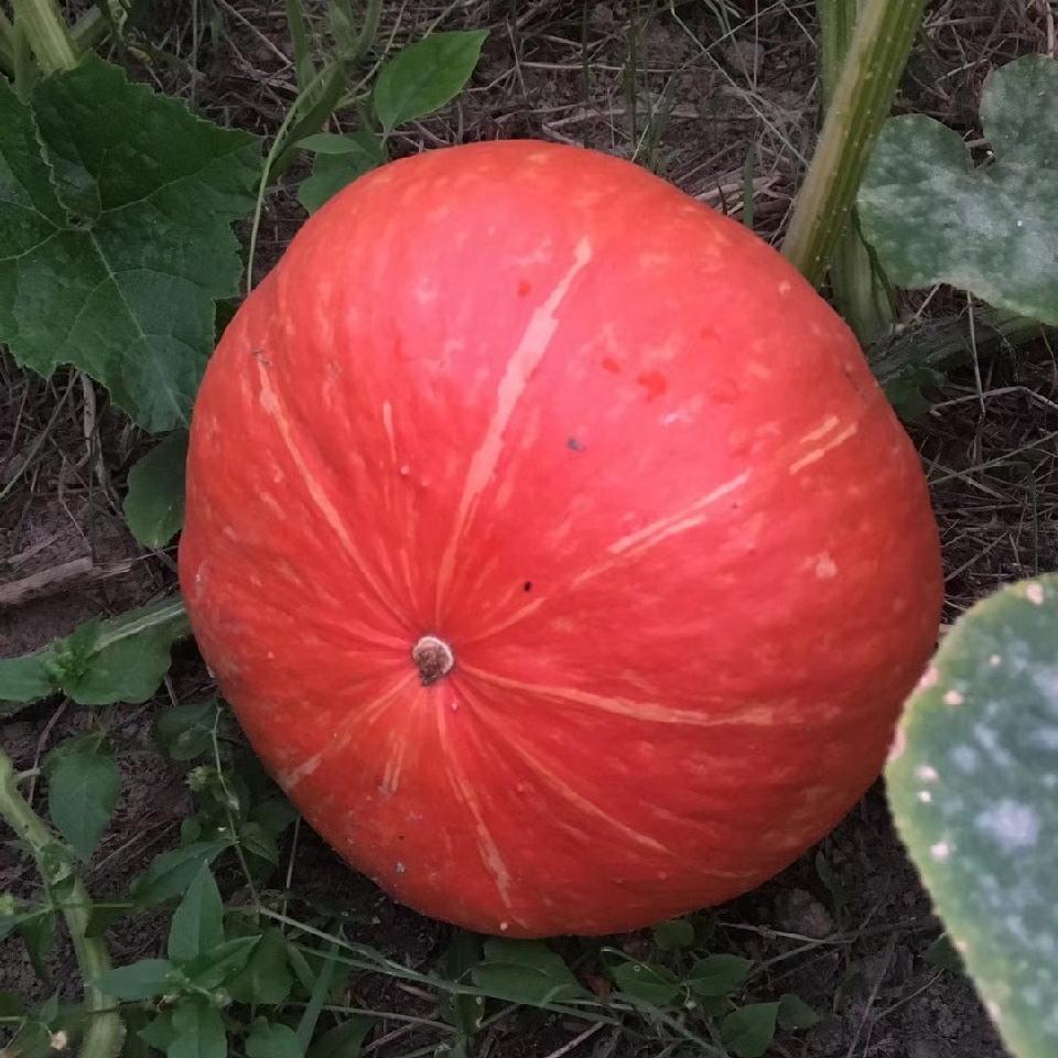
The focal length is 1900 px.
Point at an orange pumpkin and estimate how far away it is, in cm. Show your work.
Location: (554, 543)
Edges: (362, 180), (742, 891)
Apparent size = √((742 - 362)² + (891 - 180)²) = 806 px
Actual size ≈ 28.5 cm
Distance from the camera = focal length · actual size / apparent size = 1900 · 28.5 / 806 = 67.2 cm
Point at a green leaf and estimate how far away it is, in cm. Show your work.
Location: (120, 655)
Edges: (62, 687), (186, 619)
Apparent size = √((186 - 62)² + (687 - 619)²) = 141 px
Actual size ≈ 5.8 cm
Distance from the camera = focal length · actual size / apparent size = 1900 · 5.8 / 141 = 78.2 cm
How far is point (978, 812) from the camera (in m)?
0.562
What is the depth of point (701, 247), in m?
0.678
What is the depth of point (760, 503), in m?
0.654
